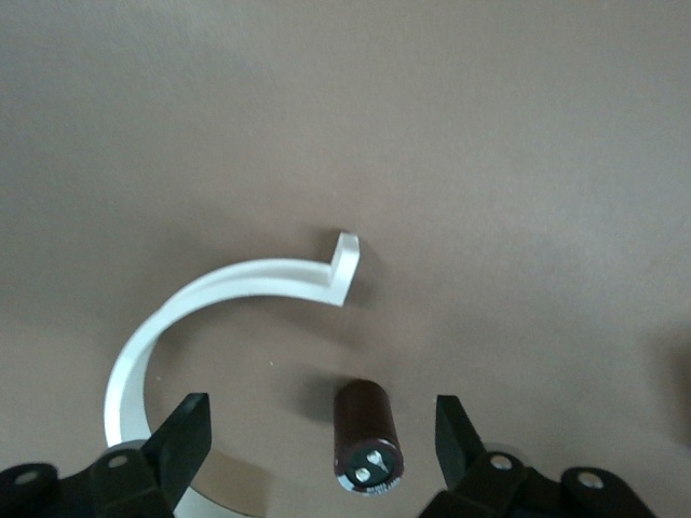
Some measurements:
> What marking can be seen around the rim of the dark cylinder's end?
There is small, pale lettering around part of the rim.
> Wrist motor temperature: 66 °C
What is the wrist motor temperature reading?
66 °C
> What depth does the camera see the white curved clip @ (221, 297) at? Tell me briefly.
Its depth is about 17.2 centimetres.
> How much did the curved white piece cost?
Can't tell from the photo.
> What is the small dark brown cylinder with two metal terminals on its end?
It looks like an electrolytic capacitor.
